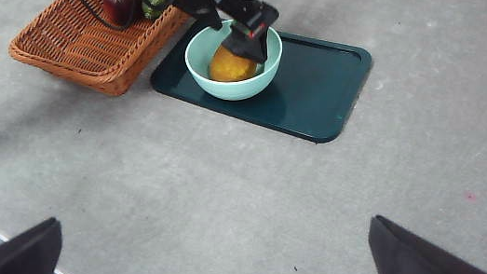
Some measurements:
Which way across the photo must the tray near column 319, row 94 be dragged so that it reaches the bowl near column 203, row 56? Answer right or left.
Left
Toward the fruit near column 224, row 67: must the tray near column 319, row 94 shift left or right in the frame?
Left
